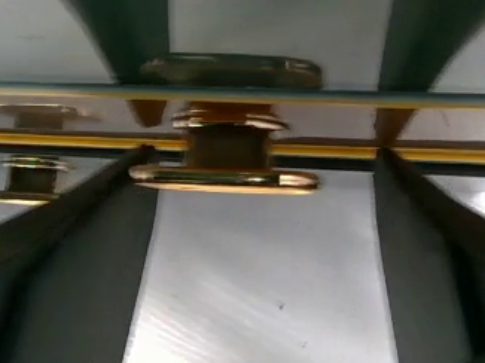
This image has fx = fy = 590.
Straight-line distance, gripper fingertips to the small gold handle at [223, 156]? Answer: about 34 millimeters
